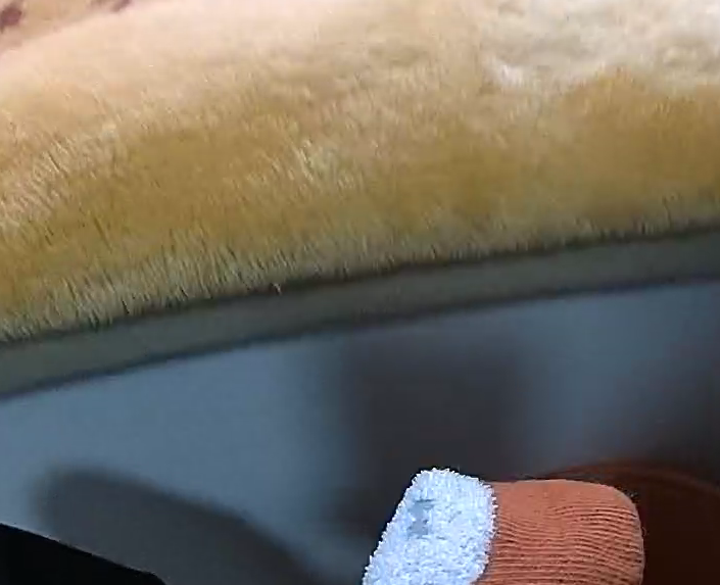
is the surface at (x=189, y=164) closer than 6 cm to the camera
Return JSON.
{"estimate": false}

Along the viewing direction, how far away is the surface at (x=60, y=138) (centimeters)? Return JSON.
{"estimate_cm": 15.5}

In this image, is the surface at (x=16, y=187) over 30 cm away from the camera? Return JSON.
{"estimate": false}

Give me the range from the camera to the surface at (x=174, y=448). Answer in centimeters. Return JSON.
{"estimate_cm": 26.7}

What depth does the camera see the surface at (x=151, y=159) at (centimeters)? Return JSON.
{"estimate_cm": 15.1}

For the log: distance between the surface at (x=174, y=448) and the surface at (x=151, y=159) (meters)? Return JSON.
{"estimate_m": 0.156}

